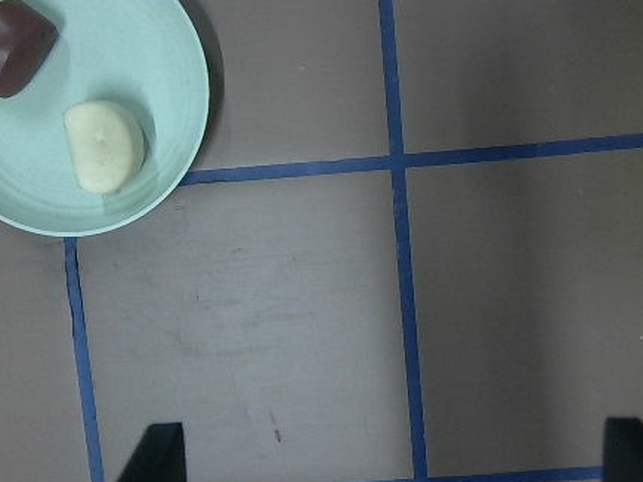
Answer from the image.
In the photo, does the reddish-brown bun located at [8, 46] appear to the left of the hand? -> Yes.
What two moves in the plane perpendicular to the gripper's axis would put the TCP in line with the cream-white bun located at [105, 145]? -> Left 16.6 cm, then up 5.5 cm.
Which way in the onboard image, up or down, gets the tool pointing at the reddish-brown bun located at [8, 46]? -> Up.
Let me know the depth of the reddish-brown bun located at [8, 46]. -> About 44.7 cm.
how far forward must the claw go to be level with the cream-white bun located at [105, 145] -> About 29.7 cm.
